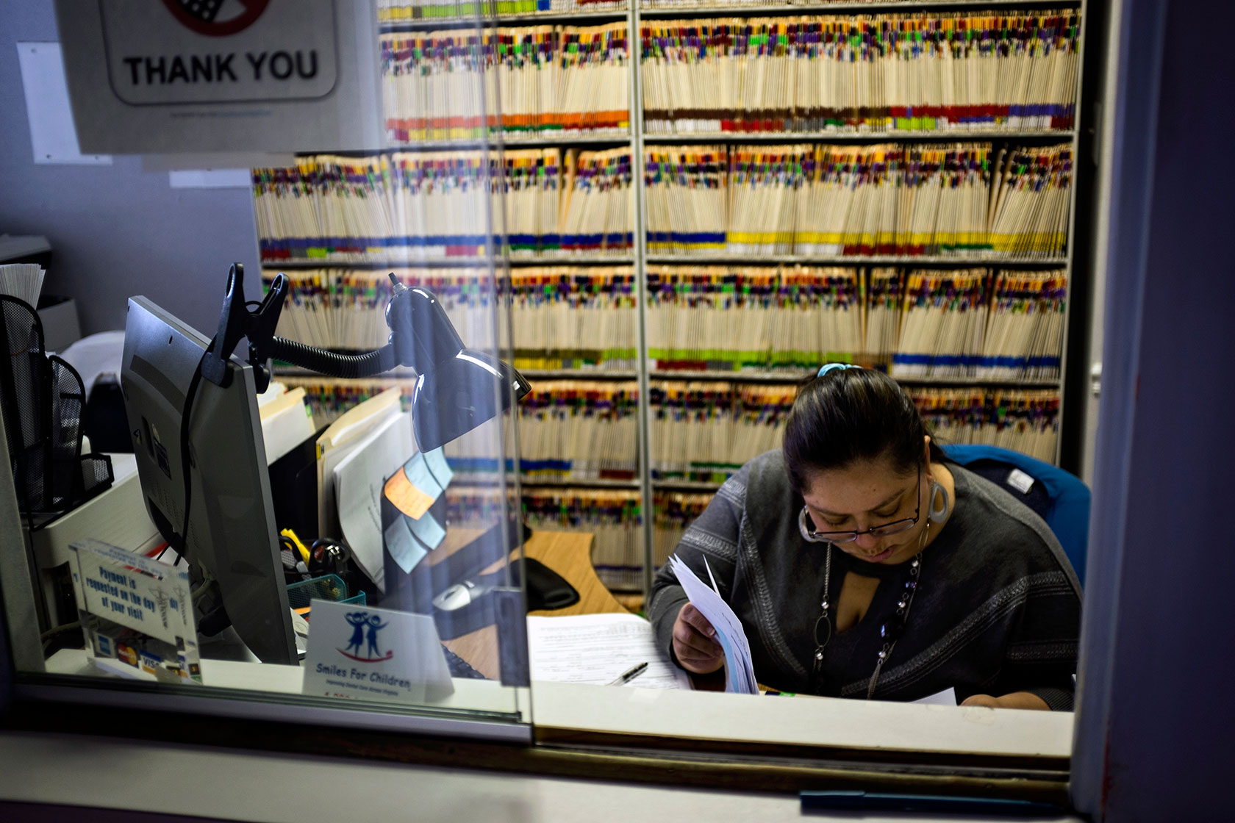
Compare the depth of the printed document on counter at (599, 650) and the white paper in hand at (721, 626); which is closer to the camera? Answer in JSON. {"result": "white paper in hand"}
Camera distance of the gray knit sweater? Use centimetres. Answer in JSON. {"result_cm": 166}
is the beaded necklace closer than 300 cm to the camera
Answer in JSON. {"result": true}
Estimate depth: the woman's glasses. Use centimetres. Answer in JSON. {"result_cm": 163}
